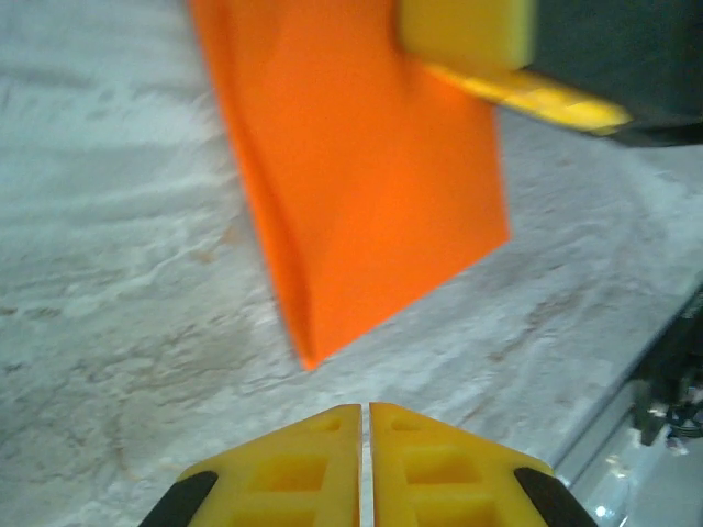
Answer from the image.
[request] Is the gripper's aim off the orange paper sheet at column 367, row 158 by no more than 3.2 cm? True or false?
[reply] false
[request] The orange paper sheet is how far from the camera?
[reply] Somewhere near 11.8 cm.
